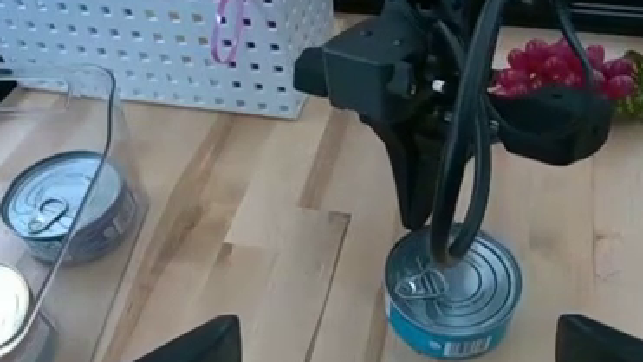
dist the spot at <125, 281> to the spot at <40, 217>, in m?
0.07
For this image, determine the depth of the spot at <40, 217>. Measure in m.
0.40
which is nearer, the spot at <104, 14> or the spot at <125, 281>
spot at <125, 281>
Which of these two is further from the camera: the spot at <406, 30>, the spot at <633, 94>?
spot at <633, 94>
Give me the range from the camera to the spot at <546, 335>. Measure in m.
0.34
Find the distance between the spot at <545, 172> and the camera. Measure in m.
0.44
dist the spot at <633, 94> to the spot at <406, 30>, in m?
0.27
